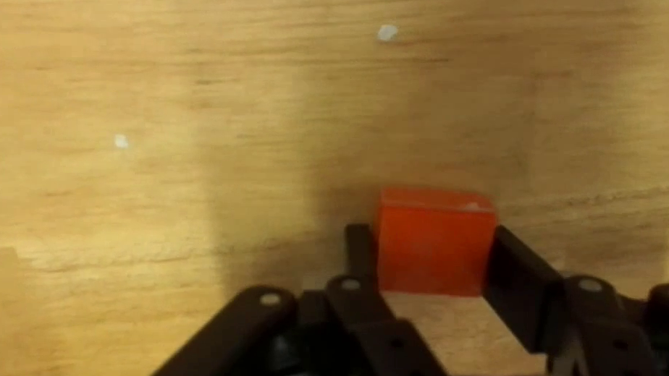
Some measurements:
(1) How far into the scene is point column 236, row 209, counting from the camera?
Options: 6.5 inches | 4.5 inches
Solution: 6.5 inches
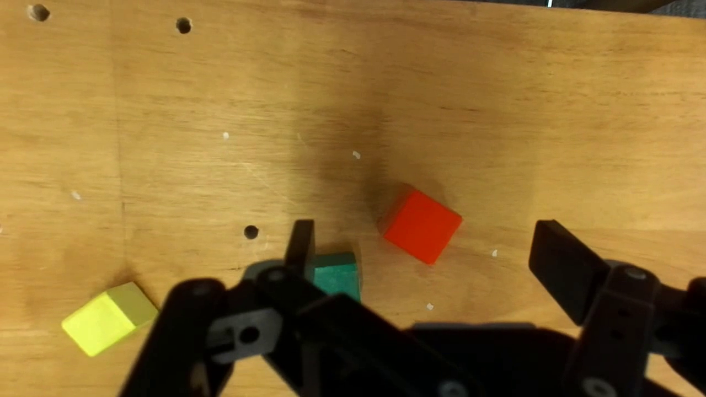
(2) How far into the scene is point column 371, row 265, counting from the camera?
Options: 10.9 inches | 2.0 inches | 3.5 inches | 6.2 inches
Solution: 10.9 inches
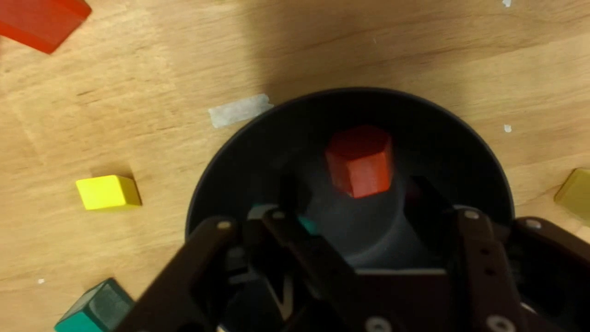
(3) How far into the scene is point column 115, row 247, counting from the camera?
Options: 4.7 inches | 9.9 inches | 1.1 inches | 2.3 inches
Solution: 9.9 inches
